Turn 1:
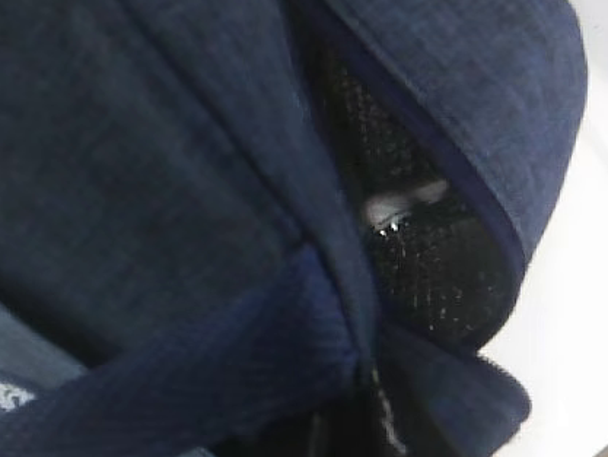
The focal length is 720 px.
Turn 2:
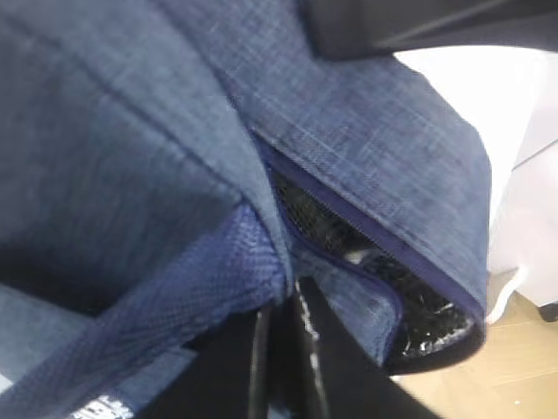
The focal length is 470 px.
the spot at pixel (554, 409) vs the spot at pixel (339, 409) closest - The spot at pixel (339, 409)
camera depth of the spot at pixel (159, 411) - 7.2 cm
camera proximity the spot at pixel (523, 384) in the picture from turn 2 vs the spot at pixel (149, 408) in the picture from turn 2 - The spot at pixel (149, 408) in the picture from turn 2
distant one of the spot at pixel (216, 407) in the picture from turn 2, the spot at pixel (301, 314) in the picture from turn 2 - The spot at pixel (301, 314) in the picture from turn 2
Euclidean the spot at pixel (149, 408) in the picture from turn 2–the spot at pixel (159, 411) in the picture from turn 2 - 0.2 cm
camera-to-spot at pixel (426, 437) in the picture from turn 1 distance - 9.2 cm
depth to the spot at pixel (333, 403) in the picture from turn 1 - 9.7 cm
